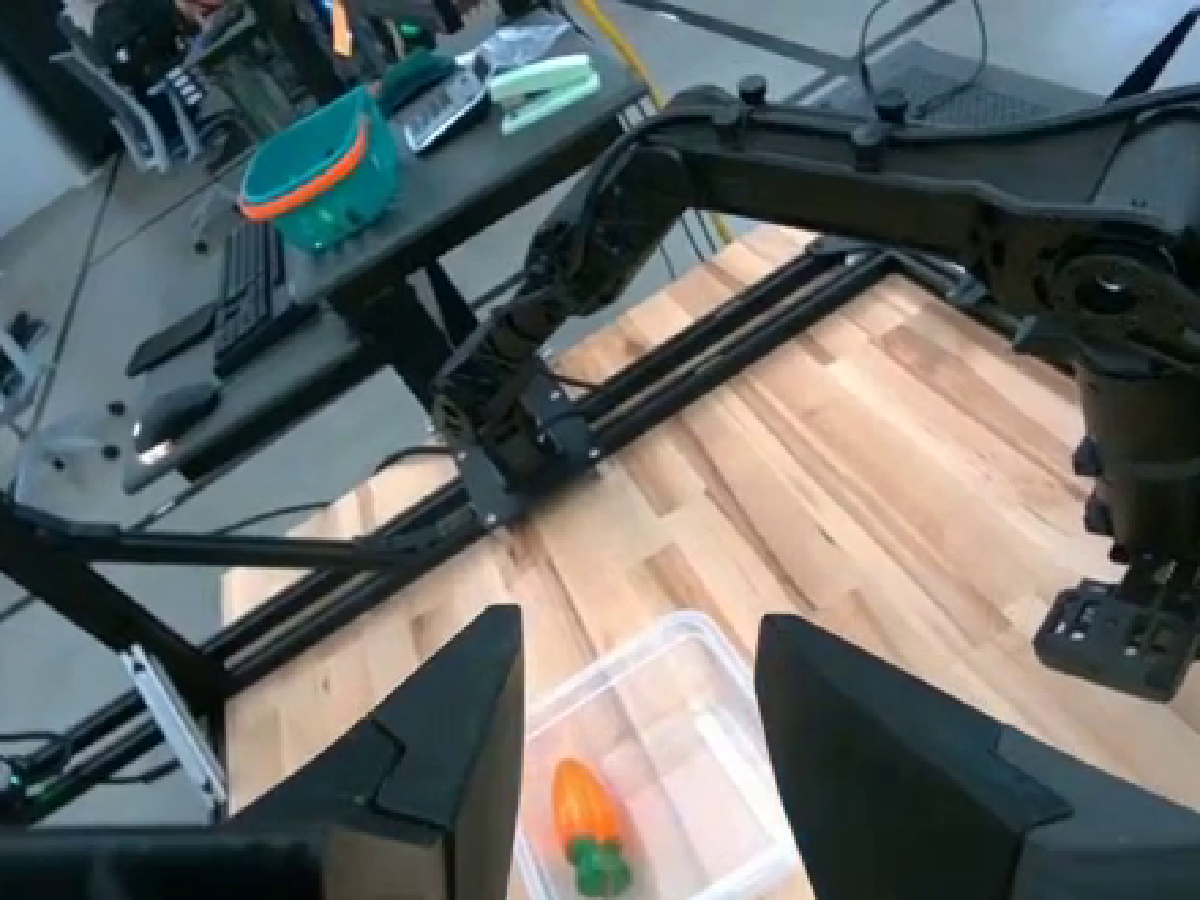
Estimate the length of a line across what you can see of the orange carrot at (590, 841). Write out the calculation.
Real span ≈ 8.3 cm
Opposite edges: (579, 762), (599, 895)
Apparent span = sqrt((599 - 579)^2 + (895 - 762)^2) = 134 px
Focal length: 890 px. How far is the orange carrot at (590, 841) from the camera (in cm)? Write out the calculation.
Depth = focal length * real span / apparent span = 890 * 8.3 / 134 = 55.1 cm
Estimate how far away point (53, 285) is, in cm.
495.3
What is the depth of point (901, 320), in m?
0.738
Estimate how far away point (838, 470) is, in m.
0.665
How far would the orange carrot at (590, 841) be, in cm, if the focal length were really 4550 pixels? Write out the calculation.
Depth = focal length * real span / apparent span = 4550 * 8.3 / 134 = 281.8 cm
